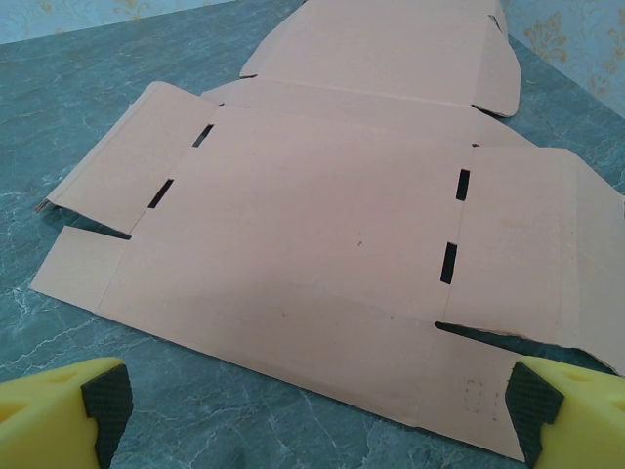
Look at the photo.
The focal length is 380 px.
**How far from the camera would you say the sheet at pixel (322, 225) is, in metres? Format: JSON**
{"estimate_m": 0.178}

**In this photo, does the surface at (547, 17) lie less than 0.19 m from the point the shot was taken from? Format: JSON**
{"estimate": false}

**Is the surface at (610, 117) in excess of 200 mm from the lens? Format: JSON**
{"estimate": true}

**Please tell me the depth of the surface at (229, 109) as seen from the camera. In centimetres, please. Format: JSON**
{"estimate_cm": 23.2}

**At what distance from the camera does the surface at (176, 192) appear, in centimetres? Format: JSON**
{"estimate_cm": 19.9}

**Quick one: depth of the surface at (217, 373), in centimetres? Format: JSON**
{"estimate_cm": 15.5}

